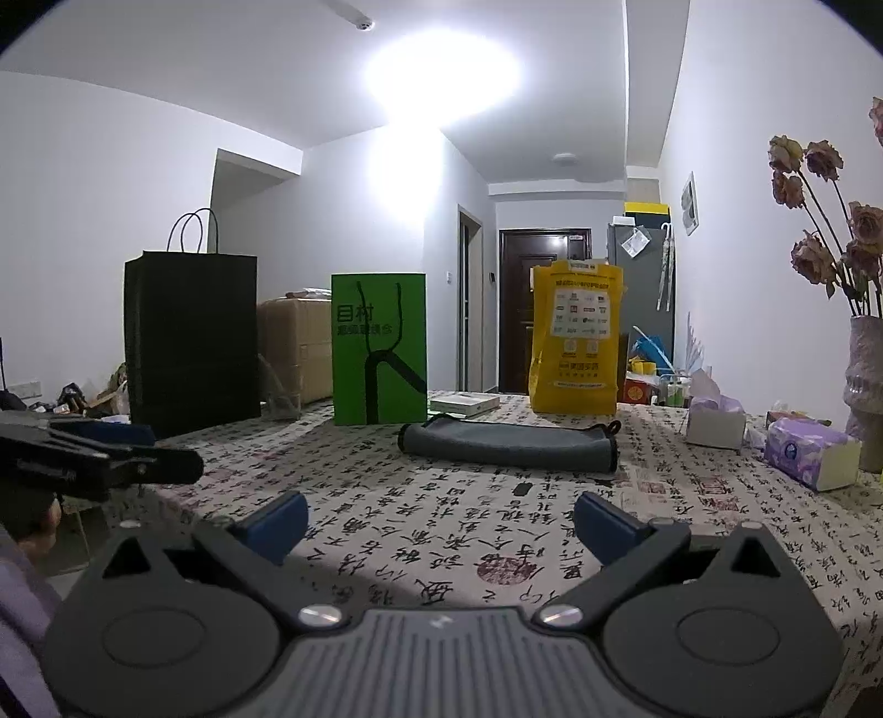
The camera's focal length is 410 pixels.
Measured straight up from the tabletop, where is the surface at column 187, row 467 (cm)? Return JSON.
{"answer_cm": 11.0}
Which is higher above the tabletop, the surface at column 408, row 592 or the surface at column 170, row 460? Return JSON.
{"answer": "surface at column 170, row 460"}
